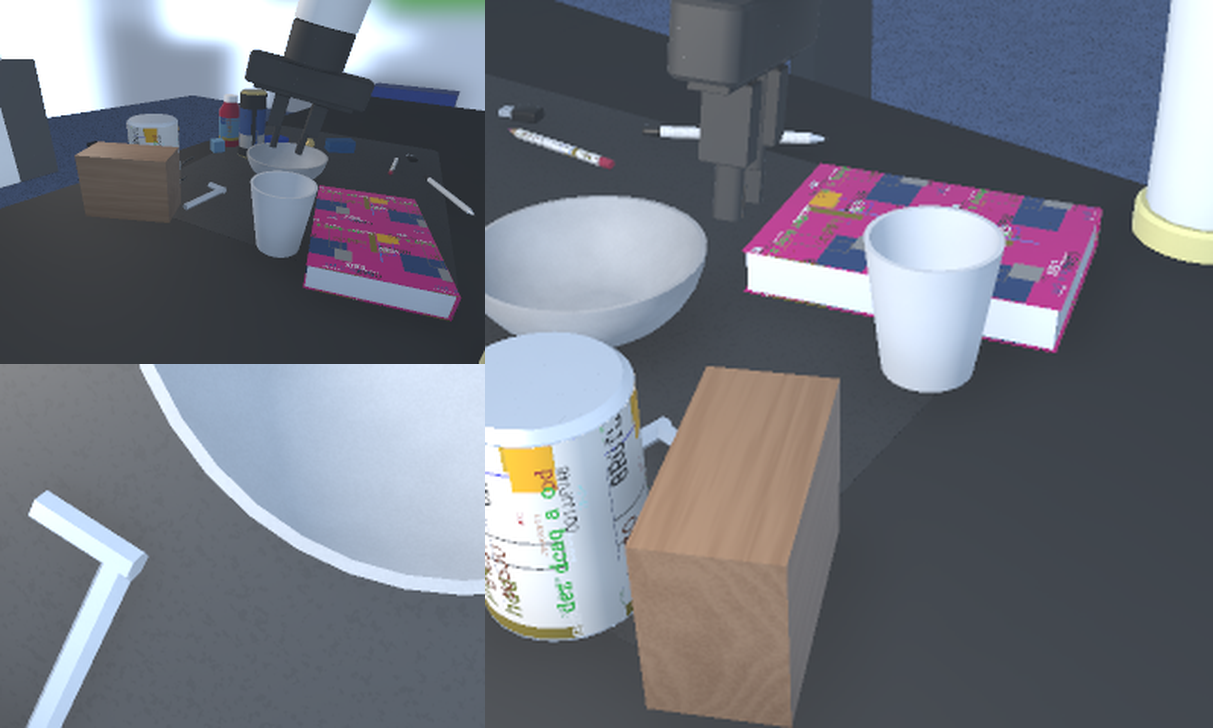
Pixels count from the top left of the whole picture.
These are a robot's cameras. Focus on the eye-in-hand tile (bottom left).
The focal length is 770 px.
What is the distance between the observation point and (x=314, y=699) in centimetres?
21.8

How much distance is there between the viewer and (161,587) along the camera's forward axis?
228 mm

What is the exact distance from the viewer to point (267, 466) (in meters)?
0.173

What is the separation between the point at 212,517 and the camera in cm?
21.8

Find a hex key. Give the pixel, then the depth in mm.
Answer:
(86, 623), 229 mm

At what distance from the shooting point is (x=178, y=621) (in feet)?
0.750

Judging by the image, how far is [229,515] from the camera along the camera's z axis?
0.216 metres

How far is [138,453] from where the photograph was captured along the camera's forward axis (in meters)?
0.222
